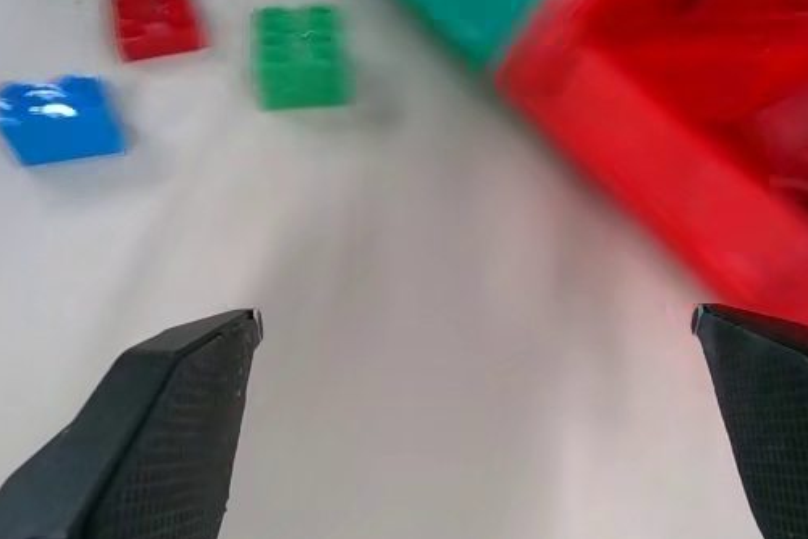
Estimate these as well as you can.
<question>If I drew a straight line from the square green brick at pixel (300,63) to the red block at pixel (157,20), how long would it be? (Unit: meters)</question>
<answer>0.062</answer>
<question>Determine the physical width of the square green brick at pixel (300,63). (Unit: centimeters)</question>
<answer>3.2</answer>
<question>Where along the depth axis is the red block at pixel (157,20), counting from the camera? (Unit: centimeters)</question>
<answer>23.1</answer>
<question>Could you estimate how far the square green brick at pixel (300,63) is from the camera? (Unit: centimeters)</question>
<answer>21.7</answer>
